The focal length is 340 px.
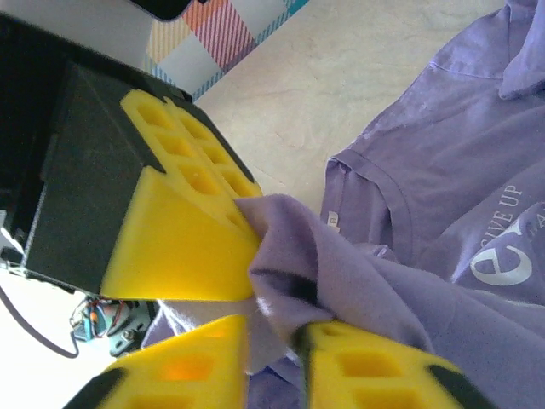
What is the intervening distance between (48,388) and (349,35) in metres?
0.64

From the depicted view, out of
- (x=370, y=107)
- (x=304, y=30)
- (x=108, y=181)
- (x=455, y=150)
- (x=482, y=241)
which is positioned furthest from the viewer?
(x=304, y=30)

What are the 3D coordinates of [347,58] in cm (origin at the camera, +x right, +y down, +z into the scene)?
(10.8, -20.4, 46.0)

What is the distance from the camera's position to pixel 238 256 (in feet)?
0.27

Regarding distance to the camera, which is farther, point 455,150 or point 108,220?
point 455,150

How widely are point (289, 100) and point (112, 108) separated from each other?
42.6 centimetres

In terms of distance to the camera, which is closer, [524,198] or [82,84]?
[82,84]

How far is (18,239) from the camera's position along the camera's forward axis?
104mm

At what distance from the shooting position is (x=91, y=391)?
5.7 centimetres

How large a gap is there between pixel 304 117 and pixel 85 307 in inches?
15.48

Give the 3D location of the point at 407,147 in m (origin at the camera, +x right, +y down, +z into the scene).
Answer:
(0.140, -0.059, 0.337)

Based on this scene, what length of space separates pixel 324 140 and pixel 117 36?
0.32 m

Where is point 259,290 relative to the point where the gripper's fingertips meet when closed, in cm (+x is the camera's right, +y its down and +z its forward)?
(-0.4, -1.4, -1.0)

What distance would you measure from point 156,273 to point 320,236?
0.134ft

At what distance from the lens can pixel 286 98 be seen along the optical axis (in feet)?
1.59

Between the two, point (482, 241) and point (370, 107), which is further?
point (370, 107)

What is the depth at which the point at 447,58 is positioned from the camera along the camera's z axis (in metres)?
0.36

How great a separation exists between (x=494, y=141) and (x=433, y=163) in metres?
0.05

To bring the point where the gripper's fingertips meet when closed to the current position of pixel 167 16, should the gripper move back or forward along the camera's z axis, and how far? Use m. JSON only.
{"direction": "forward", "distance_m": 0.020}

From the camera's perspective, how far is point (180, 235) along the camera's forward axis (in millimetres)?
78

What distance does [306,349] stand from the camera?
73 mm

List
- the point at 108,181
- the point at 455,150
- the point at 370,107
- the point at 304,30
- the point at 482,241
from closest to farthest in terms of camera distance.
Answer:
the point at 108,181
the point at 482,241
the point at 455,150
the point at 370,107
the point at 304,30

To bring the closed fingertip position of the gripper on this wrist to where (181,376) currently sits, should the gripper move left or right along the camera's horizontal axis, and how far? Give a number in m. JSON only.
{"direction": "left", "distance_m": 0.020}

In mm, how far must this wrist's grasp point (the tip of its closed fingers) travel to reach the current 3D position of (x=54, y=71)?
95

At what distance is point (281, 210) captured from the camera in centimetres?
8.7

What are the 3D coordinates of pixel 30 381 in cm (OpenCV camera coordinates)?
(-33.1, 24.4, 46.1)

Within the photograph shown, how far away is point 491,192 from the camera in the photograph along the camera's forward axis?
26.3 cm
